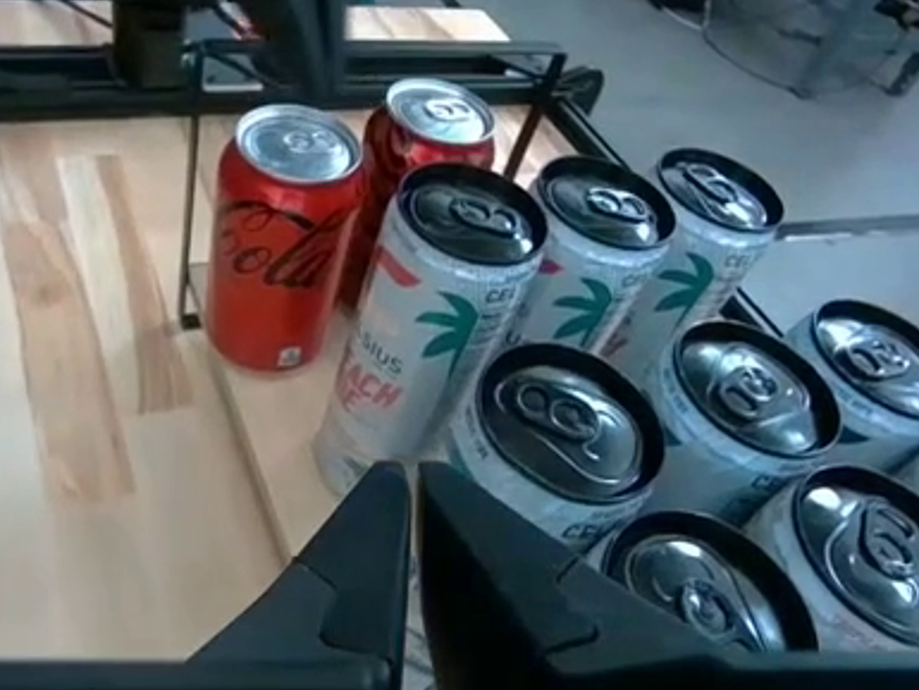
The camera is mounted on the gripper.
Query: Exceeds 11 cm in width: the red aluminium cola can at (x=290, y=182)? Yes or no?
Result: no
Query: How much length does the red aluminium cola can at (x=290, y=182) have? Round it. Tell me briefly.
Result: close to 13 cm
Query: Is the slim energy drink can at (x=889, y=371) farther from the camera than the red aluminium cola can at (x=290, y=182), or is it the other way around? Tell me briefly.
Result: The red aluminium cola can.
